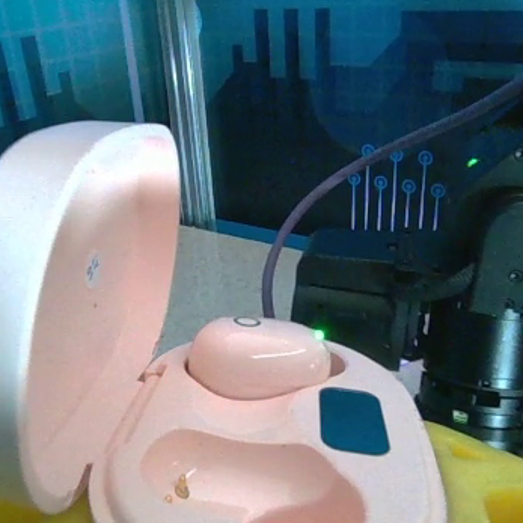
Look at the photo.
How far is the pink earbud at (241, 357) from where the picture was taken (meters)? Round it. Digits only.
0.09

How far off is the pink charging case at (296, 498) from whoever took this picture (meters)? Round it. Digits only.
0.07

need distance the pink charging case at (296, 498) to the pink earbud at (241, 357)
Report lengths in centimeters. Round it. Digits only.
2

